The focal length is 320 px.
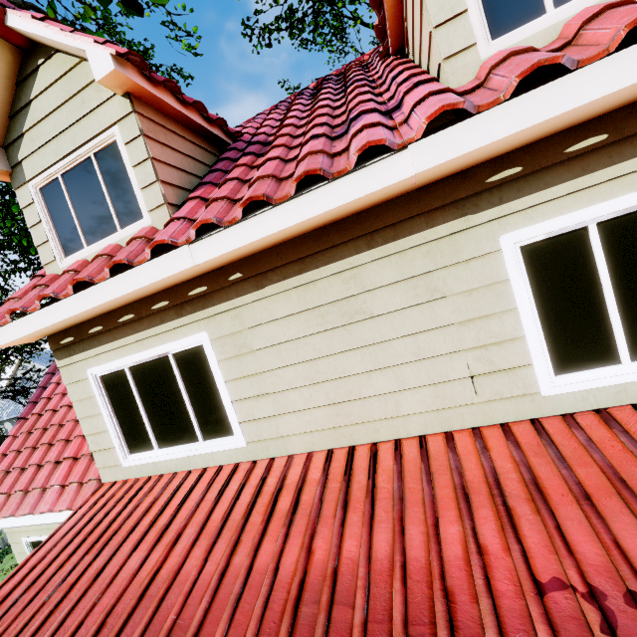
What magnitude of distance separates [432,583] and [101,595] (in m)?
2.77

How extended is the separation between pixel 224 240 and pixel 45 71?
10.6ft

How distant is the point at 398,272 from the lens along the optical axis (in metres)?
2.87

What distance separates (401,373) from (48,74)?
5.10 m

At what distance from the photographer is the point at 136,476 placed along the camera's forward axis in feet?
14.0

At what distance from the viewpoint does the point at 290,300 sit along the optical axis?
3.22m

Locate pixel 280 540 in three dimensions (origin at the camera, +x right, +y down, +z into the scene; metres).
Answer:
(-0.31, 1.78, 2.54)

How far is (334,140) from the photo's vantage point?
3.03 metres

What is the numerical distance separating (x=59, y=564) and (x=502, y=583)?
13.4 feet

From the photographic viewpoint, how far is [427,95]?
239 cm

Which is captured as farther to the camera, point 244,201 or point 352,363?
point 352,363

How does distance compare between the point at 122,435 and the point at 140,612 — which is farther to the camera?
the point at 122,435

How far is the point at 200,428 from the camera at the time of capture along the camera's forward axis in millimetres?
3893

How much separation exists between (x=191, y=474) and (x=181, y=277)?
94.6 inches

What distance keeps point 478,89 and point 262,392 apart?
327 cm

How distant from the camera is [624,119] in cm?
226

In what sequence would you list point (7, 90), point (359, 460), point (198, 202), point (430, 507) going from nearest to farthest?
point (430, 507) < point (359, 460) < point (198, 202) < point (7, 90)

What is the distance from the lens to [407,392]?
3.04m

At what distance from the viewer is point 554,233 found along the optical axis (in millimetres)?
2510

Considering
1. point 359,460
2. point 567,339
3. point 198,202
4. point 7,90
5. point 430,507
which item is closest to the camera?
point 430,507

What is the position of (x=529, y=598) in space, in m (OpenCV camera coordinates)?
(1.10, 1.47, 1.67)

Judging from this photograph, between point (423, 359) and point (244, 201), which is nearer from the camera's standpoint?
point (244, 201)

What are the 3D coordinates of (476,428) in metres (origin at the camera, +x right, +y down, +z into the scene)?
(1.42, 0.99, 2.87)
